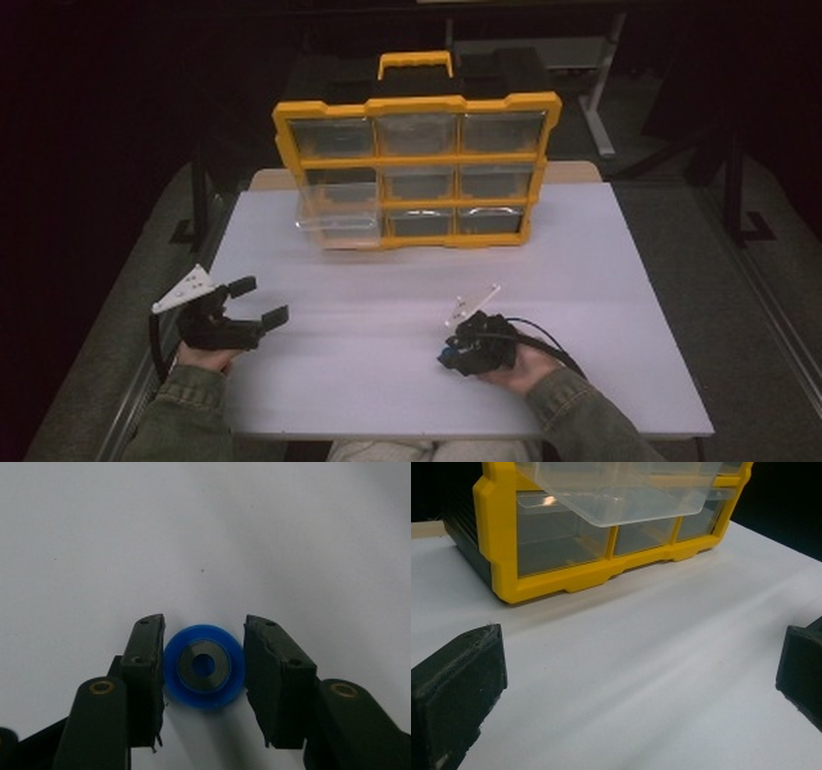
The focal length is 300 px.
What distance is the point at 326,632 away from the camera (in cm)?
12.1

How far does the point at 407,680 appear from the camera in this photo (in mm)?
115

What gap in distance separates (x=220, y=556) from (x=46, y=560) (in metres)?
0.078

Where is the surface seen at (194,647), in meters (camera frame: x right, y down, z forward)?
(-0.003, 0.009, 0.089)

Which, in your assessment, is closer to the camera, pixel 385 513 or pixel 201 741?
pixel 201 741

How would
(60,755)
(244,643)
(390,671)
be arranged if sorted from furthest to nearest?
1. (390,671)
2. (244,643)
3. (60,755)

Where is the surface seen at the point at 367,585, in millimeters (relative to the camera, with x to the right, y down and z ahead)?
(65, -12, 128)

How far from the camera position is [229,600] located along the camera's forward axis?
0.124 meters

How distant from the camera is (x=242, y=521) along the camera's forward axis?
0.137 metres

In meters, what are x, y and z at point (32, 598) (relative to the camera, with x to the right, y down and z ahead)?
(-0.074, -0.008, 0.122)

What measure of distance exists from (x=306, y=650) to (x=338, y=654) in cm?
1.2

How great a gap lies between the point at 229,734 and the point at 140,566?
0.250ft

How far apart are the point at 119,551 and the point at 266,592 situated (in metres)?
0.066

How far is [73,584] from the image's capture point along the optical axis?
125mm

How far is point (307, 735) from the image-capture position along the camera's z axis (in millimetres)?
74

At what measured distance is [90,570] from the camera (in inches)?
5.00

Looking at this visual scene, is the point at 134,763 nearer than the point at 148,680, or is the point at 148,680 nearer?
the point at 148,680

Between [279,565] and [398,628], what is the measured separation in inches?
1.98

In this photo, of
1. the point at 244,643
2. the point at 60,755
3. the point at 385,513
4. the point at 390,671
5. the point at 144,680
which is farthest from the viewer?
the point at 385,513

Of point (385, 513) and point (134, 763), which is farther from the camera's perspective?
point (385, 513)

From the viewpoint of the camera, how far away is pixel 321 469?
148mm

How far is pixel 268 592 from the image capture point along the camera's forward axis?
0.126m

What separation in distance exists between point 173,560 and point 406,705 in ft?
0.334
